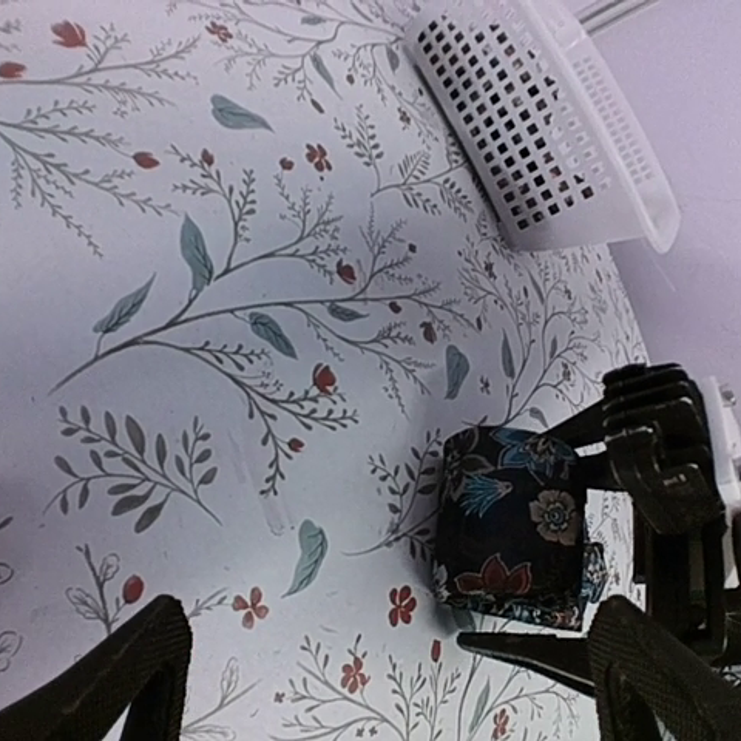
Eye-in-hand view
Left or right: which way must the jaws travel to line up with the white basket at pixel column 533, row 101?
right
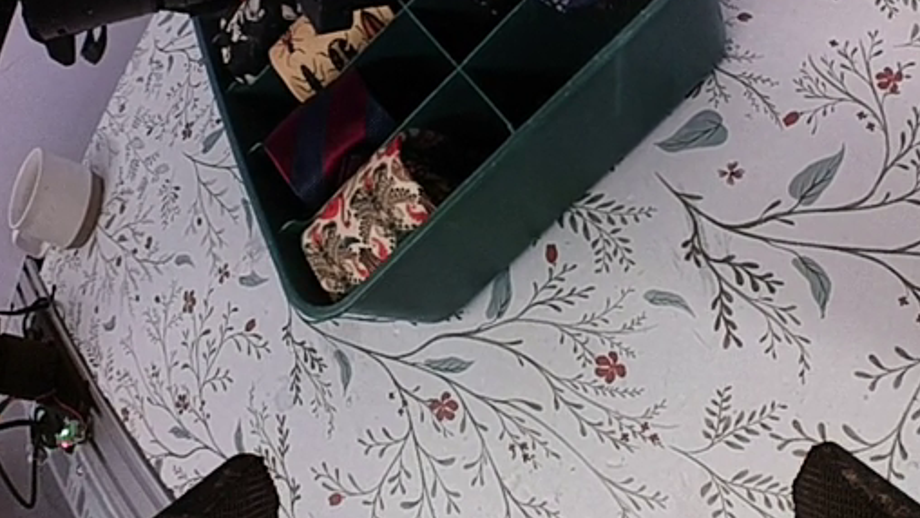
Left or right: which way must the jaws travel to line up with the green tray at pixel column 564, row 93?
right
